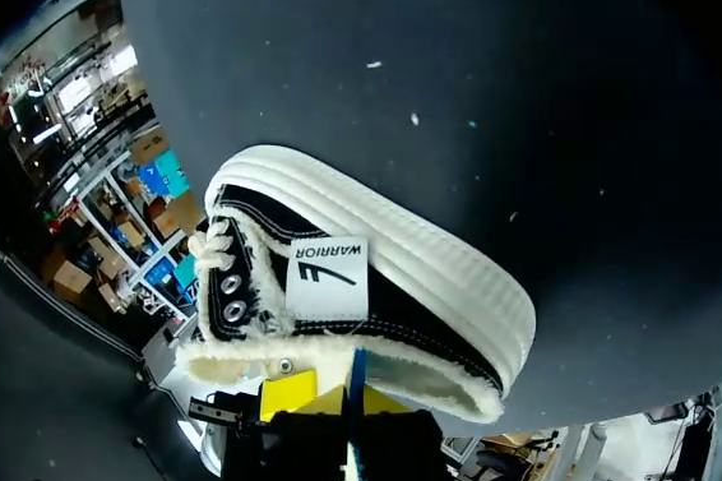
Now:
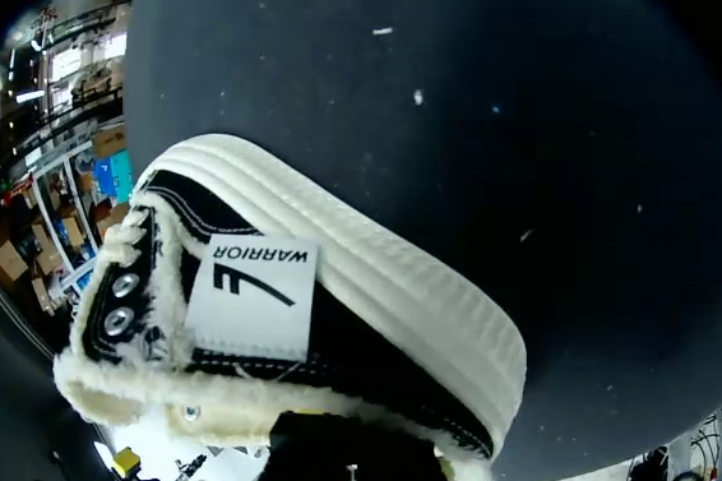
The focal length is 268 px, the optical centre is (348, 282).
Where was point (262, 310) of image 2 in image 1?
[335, 290]
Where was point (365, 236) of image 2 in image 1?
[402, 226]
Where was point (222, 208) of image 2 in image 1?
[293, 215]
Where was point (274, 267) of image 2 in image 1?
[339, 259]
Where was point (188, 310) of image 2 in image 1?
[286, 296]
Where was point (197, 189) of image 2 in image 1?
[266, 200]
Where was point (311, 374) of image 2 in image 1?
[371, 328]
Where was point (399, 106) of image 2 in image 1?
[405, 124]
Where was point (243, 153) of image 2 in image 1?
[295, 164]
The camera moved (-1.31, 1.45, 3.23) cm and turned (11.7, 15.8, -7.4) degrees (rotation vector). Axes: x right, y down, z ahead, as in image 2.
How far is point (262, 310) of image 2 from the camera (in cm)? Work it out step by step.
Match in image 1: (335, 290)
Lens distortion: small
With the camera's turn undone = (335, 290) rotated by (-11.7, -15.8, 7.4) degrees = (252, 341)
Shift in y = 341 − 310 = 31 px
Pixels from centre = 341 − 282 = 59 px
Depth = (focal length × move down − pixels from centre × move ahead) ÷ shift = (268 × 1.45 − 59 × 3.23) ÷ 31 = (388.6 − 190.57) ÷ 31 = 198.03 ÷ 31 = 6.4 cm
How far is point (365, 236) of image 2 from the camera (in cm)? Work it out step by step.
Match in image 1: (402, 226)
Lens distortion: small
With the camera's turn undone = (402, 226) rotated by (-11.7, -15.8, 7.4) degrees = (330, 285)
Shift in y = 285 − 236 = 49 px
Pixels from centre = 285 − 282 = 3 px
Depth = (focal length × move down − pixels from centre × move ahead) ÷ shift = (268 × 1.45 − 3 × 3.23) ÷ 49 = (388.6 − 9.69) ÷ 49 = 378.91 ÷ 49 = 7.7 cm
